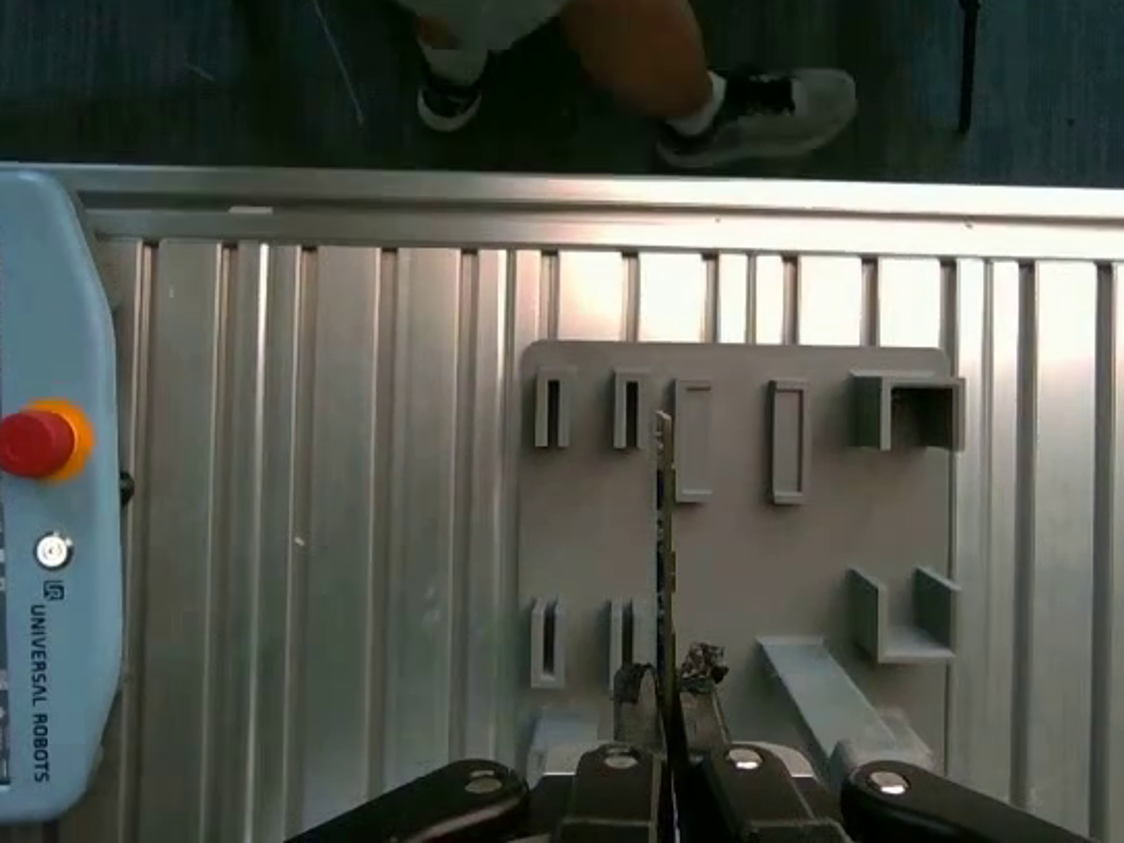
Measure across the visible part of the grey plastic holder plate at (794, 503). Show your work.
Actual size ≈ 20.6 cm
Edge pixels: (521, 540), (947, 550)
Size in pixels = sqrt((947 - 521)^2 + (550 - 540)^2) = 426 px
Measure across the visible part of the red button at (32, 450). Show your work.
Actual size ≈ 2.7 cm
Edge pixels: (30, 475), (37, 412)
Size in pixels = sqrt((37 - 30)^2 + (475 - 412)^2) = 63 px
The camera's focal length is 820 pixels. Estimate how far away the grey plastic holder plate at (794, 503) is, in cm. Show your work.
Depth = focal length * actual size / size in pixels = 820 * 20.6 / 426 = 39.7 cm
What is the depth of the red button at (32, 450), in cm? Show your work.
Depth = focal length * actual size / size in pixels = 820 * 2.7 / 63 = 35.1 cm
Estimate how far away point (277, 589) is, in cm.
39.7
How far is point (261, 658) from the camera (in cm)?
39.7
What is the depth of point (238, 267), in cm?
40.0
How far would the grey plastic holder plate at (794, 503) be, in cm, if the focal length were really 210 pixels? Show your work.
Depth = focal length * actual size / size in pixels = 210 * 20.6 / 426 = 10.2 cm
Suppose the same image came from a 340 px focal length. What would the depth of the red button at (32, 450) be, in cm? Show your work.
Depth = focal length * actual size / size in pixels = 340 * 2.7 / 63 = 14.6 cm
